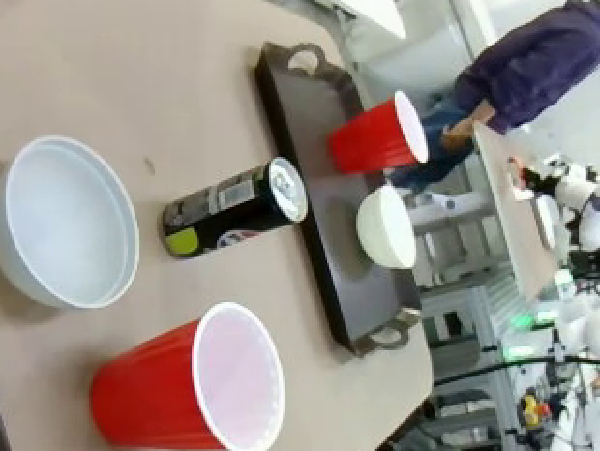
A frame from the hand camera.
What distance is the spot at [539, 388] from the camera at? Reply in plain English.

The distance from the camera to the spot at [539, 388] is 276.9 centimetres.

The spot at [64, 31] — depth? Reply in plain English.

The spot at [64, 31] has a depth from the camera of 54.5 centimetres.

i need the depth for the spot at [264, 132]
Reply in plain English.

The spot at [264, 132] is at a depth of 80.1 centimetres.

Between the spot at [539, 388] and the spot at [113, 163], how far is it? Reply in plain English.

Measured in 3D, the distance from the spot at [113, 163] to the spot at [539, 388] is 259.7 centimetres.

Estimate how far from the lens the spot at [544, 436] is. Reply in plain English.

From the lens, the spot at [544, 436] is about 258.0 centimetres away.

Distance from the spot at [577, 430] to the spot at [544, 436]? Reply in plain English.

The 3D distance between the spot at [544, 436] and the spot at [577, 430] comes to 20.3 centimetres.

